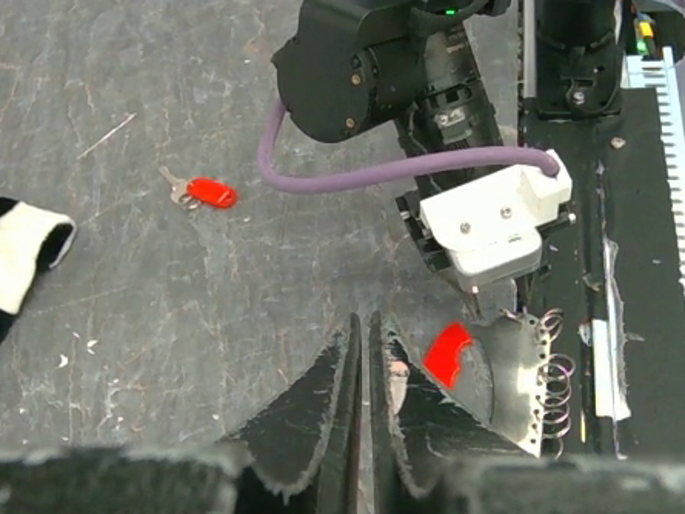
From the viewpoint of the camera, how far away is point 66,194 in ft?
2.042

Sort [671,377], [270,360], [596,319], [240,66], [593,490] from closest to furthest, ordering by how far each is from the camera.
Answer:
[593,490] → [671,377] → [596,319] → [270,360] → [240,66]

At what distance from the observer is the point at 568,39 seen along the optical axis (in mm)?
559

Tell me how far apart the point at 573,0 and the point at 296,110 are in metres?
0.322

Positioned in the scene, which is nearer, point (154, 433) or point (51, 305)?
point (154, 433)

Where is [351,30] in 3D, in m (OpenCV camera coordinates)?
(0.004, -0.099, 0.289)

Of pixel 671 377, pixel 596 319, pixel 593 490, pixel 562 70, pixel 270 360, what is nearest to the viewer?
pixel 593 490

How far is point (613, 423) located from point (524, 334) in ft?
0.273

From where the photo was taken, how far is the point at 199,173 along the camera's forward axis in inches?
23.80

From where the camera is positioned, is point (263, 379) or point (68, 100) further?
point (68, 100)

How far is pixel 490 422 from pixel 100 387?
0.293m

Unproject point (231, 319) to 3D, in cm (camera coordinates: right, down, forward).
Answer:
(-8.6, 4.8, 52.4)

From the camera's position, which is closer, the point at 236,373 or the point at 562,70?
the point at 236,373

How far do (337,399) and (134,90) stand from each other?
2.116 ft

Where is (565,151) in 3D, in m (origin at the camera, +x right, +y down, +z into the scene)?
(0.184, -0.087, 0.538)

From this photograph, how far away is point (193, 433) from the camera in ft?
1.591

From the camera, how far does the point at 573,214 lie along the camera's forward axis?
51.0cm

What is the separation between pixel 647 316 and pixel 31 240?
0.484 m

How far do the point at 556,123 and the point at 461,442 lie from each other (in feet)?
1.711

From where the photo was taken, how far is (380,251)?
0.528 meters

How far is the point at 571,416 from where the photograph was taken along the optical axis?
17.23 inches

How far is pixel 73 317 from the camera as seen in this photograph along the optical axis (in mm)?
553

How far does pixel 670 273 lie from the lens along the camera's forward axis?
0.469 metres
